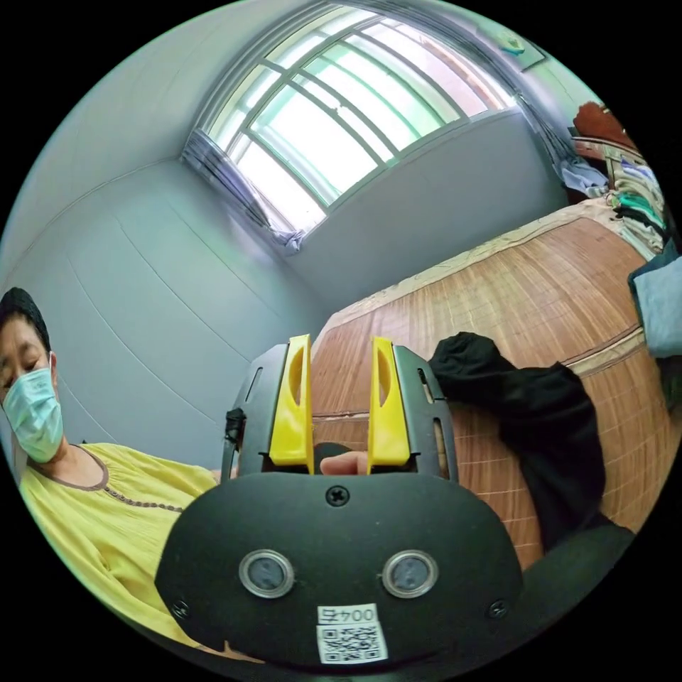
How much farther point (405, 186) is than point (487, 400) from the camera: 1.0m.
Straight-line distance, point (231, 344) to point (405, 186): 2.1m.
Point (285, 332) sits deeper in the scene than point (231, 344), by 0.5m.
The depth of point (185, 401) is 1.2m.
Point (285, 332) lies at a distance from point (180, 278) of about 1.2m.
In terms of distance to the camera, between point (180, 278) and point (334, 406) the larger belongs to point (180, 278).
